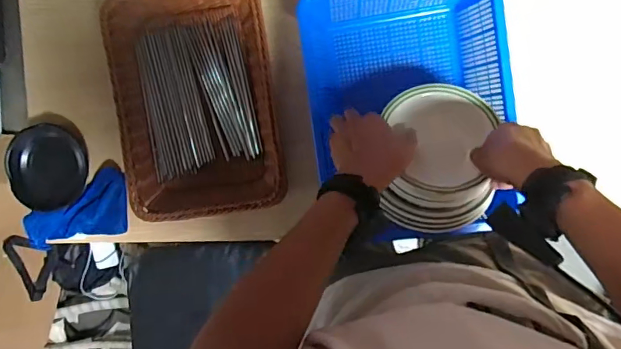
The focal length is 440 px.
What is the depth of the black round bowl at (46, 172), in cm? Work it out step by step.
Edge pixels: (46, 122), (46, 211)
True size ≈ 15.4 cm
Size in pixels = 211 - 122 = 89 px
Depth = focal length × true size / size in pixels = 440 × 15.4 / 89 = 76.1 cm
